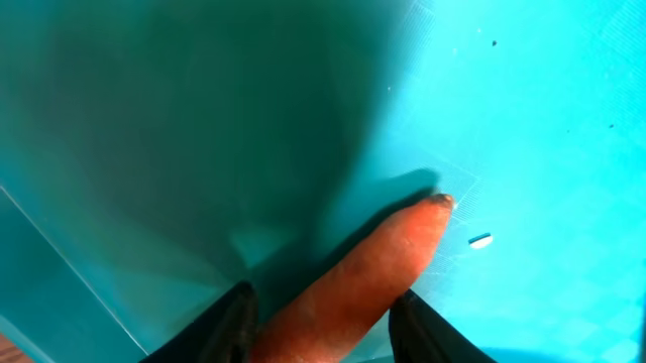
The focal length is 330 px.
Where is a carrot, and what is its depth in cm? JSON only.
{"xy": [315, 331], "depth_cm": 7.8}
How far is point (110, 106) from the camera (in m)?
0.074
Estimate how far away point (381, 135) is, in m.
0.077
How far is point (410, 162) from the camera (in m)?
0.080
